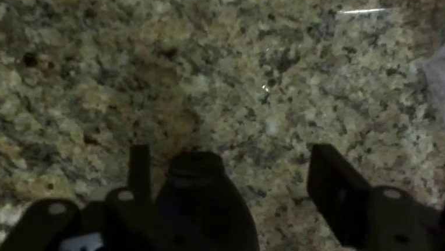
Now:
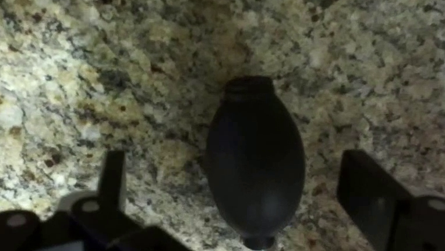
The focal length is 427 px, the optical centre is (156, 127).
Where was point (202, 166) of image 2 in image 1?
hidden
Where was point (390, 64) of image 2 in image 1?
[352, 131]
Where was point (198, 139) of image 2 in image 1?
hidden
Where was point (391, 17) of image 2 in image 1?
[352, 81]
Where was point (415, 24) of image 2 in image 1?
[377, 88]
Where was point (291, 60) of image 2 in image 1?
[245, 129]
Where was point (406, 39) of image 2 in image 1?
[369, 105]
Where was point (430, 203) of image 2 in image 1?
on the gripper
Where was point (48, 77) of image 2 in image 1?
out of view
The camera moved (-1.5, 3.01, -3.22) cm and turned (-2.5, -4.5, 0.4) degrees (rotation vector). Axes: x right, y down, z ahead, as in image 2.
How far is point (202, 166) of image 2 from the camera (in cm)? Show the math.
Same point in image 1: hidden, so can't triangulate
Depth ≈ 25.7 cm
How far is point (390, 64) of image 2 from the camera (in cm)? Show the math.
Same point in image 1: (352, 131)
Lens distortion: small
With the camera's turn undone = (352, 131) rotated by (2.5, 4.5, -0.4) degrees = (394, 111)
Disparity in y = 111 - 64 = 47 px
Pixels from centre = 111 - 127 = -16 px
Depth = (focal length * move down - pixels from centre * move ahead) / disparity = (427 * 3.01 - (-16) * (-3.22)) / 47 = (1285.27 - 51.52) / 47 = 1233.75 / 47 = 26.2 cm
